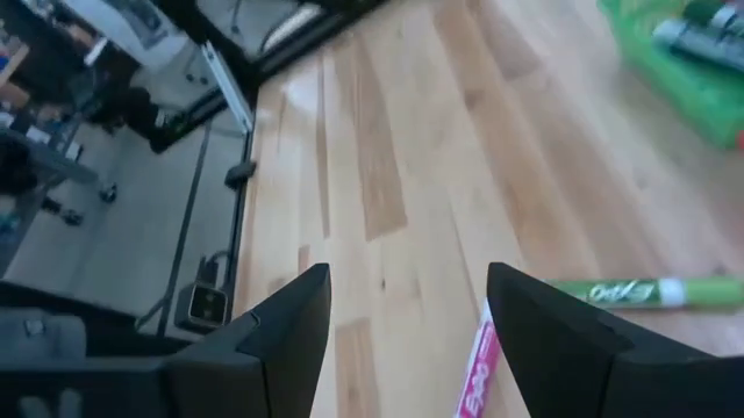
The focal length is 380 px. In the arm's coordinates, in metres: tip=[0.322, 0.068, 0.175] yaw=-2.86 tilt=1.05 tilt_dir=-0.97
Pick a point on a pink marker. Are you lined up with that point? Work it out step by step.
Pink marker: pixel (486, 347)
Where the gripper would land if it went straight down: (528, 381)
Gap right in the picture ≈ -0.022 m
Gap up in the picture ≈ 0.024 m
Picture right, in the arm's axes = (cos(yaw), sin(yaw)) = (cos(-2.86), sin(-2.86)) = (-0.961, -0.278)
Picture up, in the arm's axes = (-sin(yaw), cos(yaw)) = (0.278, -0.961)
Move = gap right × picture right + gap up × picture up = -0.022 × (-0.961, -0.278) + 0.024 × (0.278, -0.961) = (0.028, -0.017) m
New position = tip + move = (0.322, 0.068) + (0.028, -0.017) = (0.350, 0.051) m
Distance to move = √(0.028² + (-0.017)²) = 0.033 m
Lined up (within 0.02 m)? 0.033 ≥ 0.02, so no
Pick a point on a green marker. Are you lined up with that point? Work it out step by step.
Green marker: pixel (712, 292)
Where the gripper would land if it went straight down: (528, 381)
Gap right in the picture ≈ 0.109 m
Gap up in the picture ≈ 0.034 m
Picture right, in the arm's axes = (cos(yaw), sin(yaw)) = (cos(-2.86), sin(-2.86)) = (-0.961, -0.278)
Picture up, in the arm's axes = (-sin(yaw), cos(yaw)) = (0.278, -0.961)
Move = gap right × picture right + gap up × picture up = 0.109 × (-0.961, -0.278) + 0.034 × (0.278, -0.961) = (-0.095, -0.063) m
New position = tip + move = (0.322, 0.068) + (-0.095, -0.063) = (0.227, 0.005) m
Distance to move = √((-0.095)² + (-0.063)²) = 0.114 m
Lined up (within 0.02 m)? 0.114 ≥ 0.02, so no
